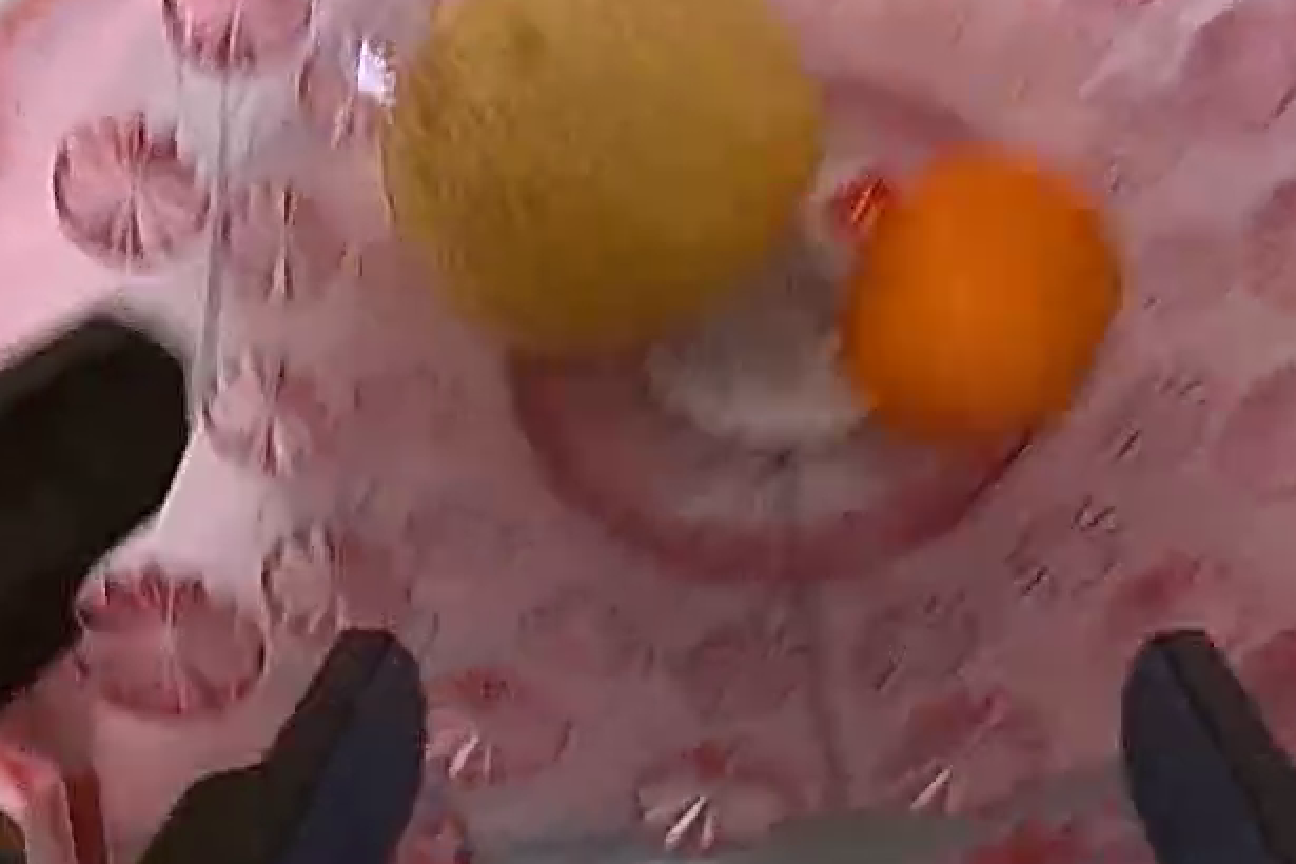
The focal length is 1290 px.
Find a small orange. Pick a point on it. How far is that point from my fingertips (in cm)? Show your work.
Where the fingertips would meet: at (782, 664), depth ≈ 12.9 cm
Small orange: at (980, 296), depth ≈ 17.3 cm
Forward = object depth - fingertip depth = 17.3 - 12.9 = 4.4 cm
Right of the fingertips ≈ 2.7 cm
Down from the fingertips ≈ -3.8 cm
Total distance = √(forward² + right² + down²) = √(4.4² + 2.7² + (-3.8)²) = 6.4 cm
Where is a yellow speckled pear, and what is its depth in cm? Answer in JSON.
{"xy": [605, 127], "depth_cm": 16.6}
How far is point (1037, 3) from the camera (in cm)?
23.7
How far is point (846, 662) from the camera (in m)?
0.19
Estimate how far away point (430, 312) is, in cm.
22.6
